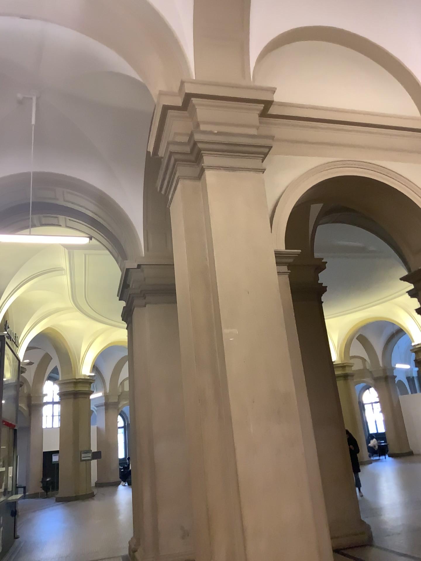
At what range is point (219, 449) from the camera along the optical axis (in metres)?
3.38

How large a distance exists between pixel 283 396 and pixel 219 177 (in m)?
1.90

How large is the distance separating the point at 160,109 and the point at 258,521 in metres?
3.67

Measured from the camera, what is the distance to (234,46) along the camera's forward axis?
14.7 ft

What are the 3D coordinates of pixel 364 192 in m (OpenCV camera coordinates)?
(1.60, -0.85, 4.82)

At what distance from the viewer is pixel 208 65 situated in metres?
4.39

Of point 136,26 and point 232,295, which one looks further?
point 136,26

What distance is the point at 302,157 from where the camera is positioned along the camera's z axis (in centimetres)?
455

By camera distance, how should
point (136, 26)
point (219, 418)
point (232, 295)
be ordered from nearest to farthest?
point (219, 418), point (232, 295), point (136, 26)

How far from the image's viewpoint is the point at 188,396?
3.91 metres

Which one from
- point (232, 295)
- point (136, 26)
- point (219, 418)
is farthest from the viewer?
point (136, 26)

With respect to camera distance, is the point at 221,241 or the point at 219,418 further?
the point at 221,241

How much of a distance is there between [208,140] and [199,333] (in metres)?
1.68

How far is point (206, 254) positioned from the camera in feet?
12.4

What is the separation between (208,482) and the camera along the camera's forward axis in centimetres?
336

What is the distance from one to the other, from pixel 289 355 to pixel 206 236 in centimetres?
116

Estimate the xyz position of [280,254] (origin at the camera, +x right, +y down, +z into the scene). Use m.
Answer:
(0.62, -0.18, 4.03)

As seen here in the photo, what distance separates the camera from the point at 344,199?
4922 millimetres

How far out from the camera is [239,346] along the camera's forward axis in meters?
3.55

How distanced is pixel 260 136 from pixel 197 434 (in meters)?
2.70

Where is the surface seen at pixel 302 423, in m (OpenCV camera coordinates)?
(0.69, 1.11, 3.47)

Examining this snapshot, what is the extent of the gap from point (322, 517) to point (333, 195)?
3.01 meters
